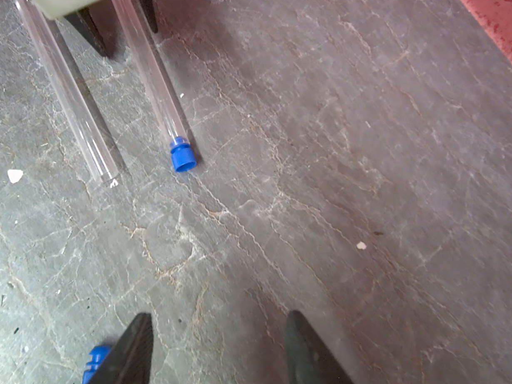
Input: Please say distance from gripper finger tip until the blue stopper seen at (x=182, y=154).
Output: 114 mm
